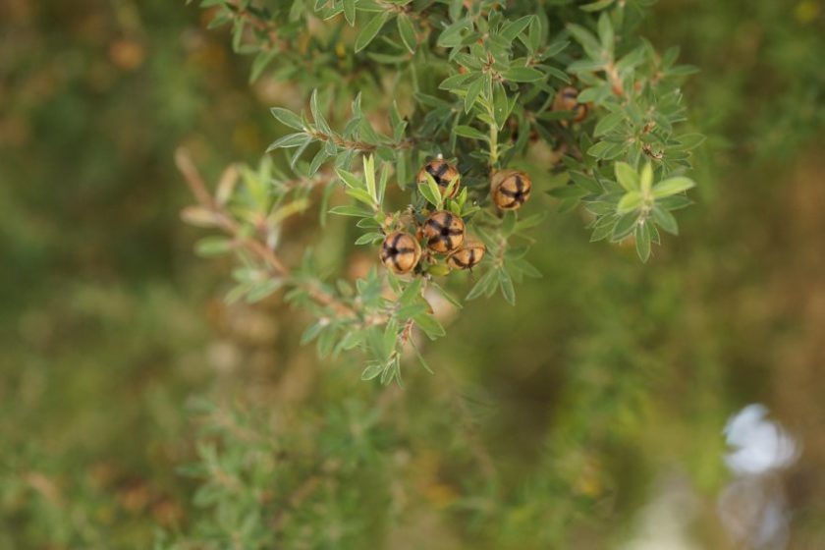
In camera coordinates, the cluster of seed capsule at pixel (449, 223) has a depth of 19 cm.
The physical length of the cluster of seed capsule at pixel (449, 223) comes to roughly 3 cm.
